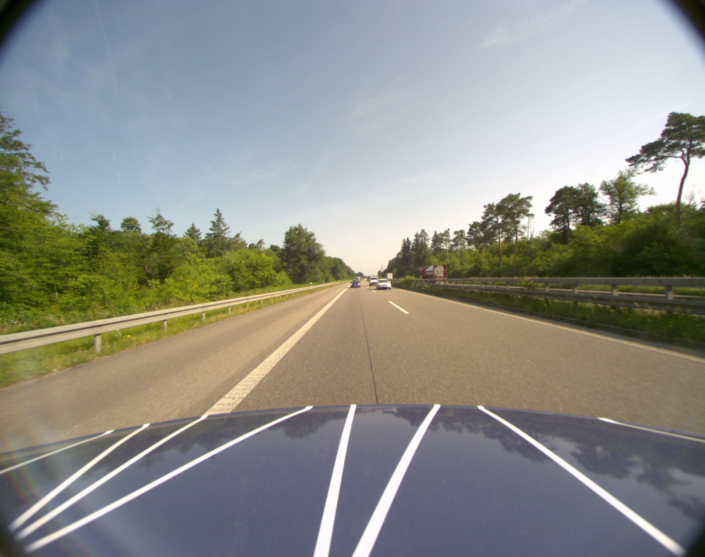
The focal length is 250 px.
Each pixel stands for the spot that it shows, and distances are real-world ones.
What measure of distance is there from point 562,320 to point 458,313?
3591 millimetres

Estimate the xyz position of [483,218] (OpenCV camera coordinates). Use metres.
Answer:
(32.56, -15.61, 62.06)

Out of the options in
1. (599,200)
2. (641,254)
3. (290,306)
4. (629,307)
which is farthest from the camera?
(599,200)

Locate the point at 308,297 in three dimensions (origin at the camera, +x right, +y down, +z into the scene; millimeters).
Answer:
(-4392, 1547, 23834)

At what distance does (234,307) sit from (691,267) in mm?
42147

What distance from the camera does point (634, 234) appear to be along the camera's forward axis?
29663mm

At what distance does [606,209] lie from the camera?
163ft

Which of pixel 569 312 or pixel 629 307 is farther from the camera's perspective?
pixel 569 312

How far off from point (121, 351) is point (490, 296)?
46.7 ft

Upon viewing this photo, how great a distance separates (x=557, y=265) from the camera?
131 ft

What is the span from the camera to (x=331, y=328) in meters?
8.56

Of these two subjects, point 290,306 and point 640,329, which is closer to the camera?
point 640,329

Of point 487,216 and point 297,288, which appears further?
point 487,216

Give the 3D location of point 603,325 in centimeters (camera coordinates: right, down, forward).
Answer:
(693, 123, 686)

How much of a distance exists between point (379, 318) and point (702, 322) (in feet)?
28.0

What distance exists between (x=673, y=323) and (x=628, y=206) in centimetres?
6250

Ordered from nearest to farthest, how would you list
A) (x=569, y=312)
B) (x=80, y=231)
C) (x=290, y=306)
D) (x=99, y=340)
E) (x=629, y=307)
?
(x=99, y=340)
(x=629, y=307)
(x=569, y=312)
(x=290, y=306)
(x=80, y=231)

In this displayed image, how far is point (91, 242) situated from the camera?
116 feet

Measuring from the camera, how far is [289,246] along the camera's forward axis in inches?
2745

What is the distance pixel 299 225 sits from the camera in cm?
6864

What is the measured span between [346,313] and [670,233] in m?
35.8

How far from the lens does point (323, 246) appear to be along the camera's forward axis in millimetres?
69476

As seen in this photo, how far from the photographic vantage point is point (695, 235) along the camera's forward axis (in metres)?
24.2
